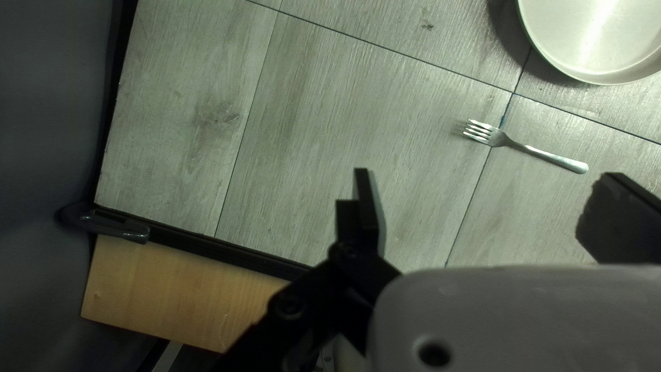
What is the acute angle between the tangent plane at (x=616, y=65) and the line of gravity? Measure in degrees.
88 degrees
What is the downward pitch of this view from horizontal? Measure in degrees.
79 degrees
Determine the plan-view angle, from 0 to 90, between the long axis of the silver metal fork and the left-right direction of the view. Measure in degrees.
21 degrees
